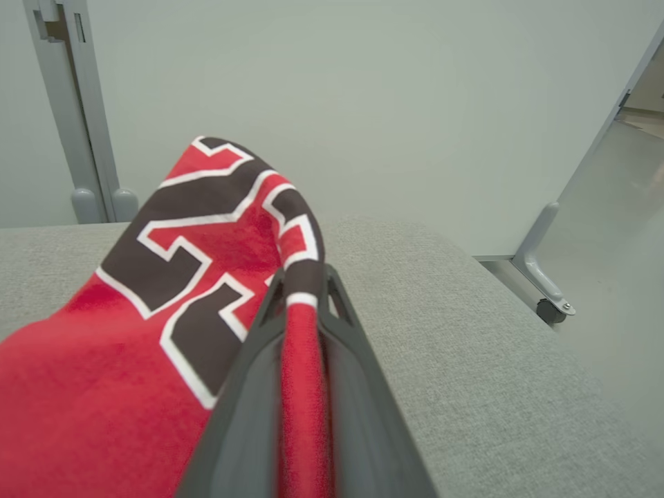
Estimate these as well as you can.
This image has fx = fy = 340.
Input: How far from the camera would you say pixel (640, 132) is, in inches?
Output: About 121.6 in.
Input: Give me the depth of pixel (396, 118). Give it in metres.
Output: 0.633 m or so.
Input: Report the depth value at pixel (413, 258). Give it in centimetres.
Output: Roughly 34.1 cm.
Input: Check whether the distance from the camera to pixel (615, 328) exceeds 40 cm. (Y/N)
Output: Y
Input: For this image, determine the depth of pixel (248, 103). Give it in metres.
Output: Around 0.540 m.
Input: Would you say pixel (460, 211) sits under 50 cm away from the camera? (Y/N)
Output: N
